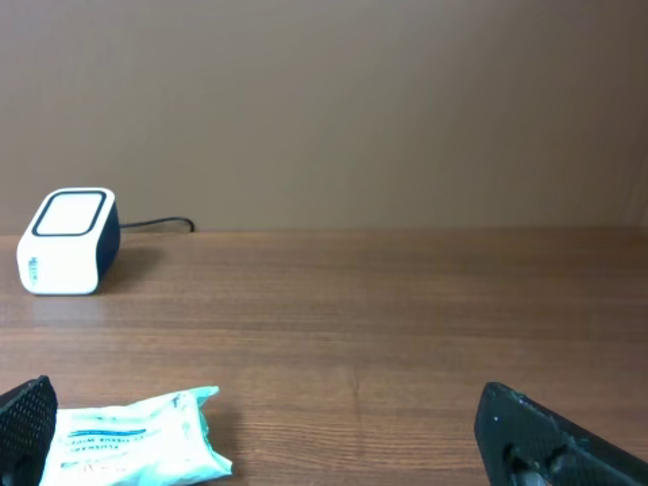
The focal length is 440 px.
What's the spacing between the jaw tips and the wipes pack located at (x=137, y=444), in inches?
8.5
